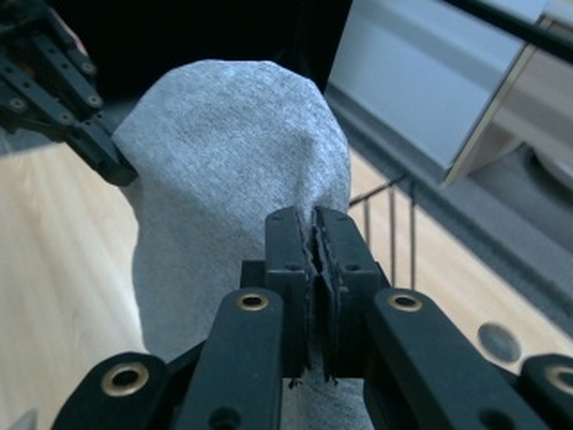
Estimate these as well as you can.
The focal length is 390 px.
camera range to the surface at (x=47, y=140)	1412 millimeters
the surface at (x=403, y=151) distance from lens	1699 millimeters
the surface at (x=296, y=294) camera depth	77 millimeters
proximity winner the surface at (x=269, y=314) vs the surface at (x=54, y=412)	the surface at (x=269, y=314)
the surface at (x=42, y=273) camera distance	416 millimeters
